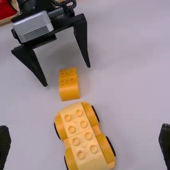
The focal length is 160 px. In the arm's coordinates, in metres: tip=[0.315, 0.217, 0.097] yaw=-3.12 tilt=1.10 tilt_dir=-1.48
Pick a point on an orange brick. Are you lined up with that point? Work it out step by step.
Orange brick: pixel (69, 86)
Spot straight below the gripper: (96, 159)
Gap right in the picture ≈ -0.040 m
Gap up in the picture ≈ 0.110 m
Picture right, in the arm's axes = (cos(yaw), sin(yaw)) = (cos(-3.12), sin(-3.12)) = (-1.000, -0.022)
Picture up, in the arm's axes = (-sin(yaw), cos(yaw)) = (0.022, -1.000)
Move = gap right × picture right + gap up × picture up = -0.040 × (-1.000, -0.022) + 0.110 × (0.022, -1.000) = (0.042, -0.109) m
Target = tip + move = (0.315, 0.217) + (0.042, -0.109) = (0.357, 0.108) m
Length of the move = √(0.042² + (-0.109)²) = 0.117 m
Lined up (within 0.02 m)? 0.117 ≥ 0.02, so no
